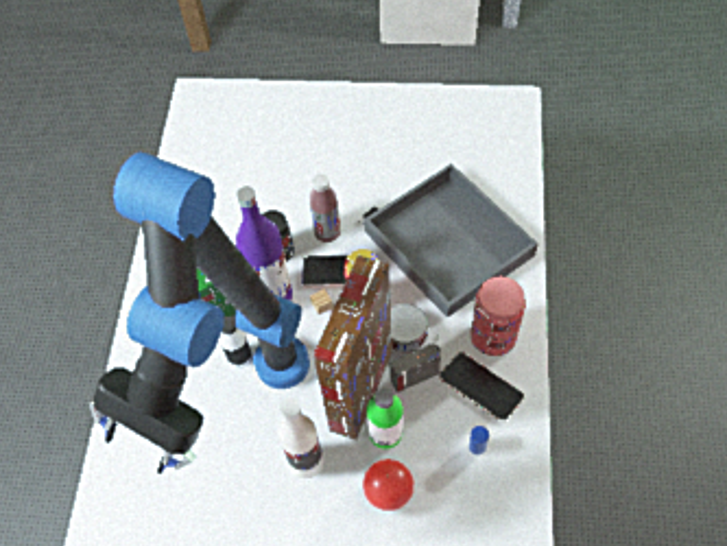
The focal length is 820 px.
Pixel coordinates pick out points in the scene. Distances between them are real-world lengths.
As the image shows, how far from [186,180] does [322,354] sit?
36.7cm

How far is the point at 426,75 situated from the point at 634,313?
41.43 inches

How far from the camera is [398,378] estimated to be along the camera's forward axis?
1.38 meters

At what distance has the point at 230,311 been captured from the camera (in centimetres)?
146.2

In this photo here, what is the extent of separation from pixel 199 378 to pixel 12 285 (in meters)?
1.17

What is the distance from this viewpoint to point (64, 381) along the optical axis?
2.19 m

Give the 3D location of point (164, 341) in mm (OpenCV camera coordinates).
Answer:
(-218, 76, 893)

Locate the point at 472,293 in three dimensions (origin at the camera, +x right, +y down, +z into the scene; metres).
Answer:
(0.198, 0.040, 1.501)

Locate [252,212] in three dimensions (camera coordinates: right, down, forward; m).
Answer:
(-0.177, -0.093, 1.316)

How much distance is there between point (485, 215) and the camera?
1.63m

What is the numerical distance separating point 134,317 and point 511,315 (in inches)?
26.20

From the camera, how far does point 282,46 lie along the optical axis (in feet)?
9.35

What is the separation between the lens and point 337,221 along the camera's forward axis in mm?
1575

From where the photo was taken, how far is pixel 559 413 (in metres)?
2.08

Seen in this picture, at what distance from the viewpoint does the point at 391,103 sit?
1.80 meters

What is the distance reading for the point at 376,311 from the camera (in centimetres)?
123.4
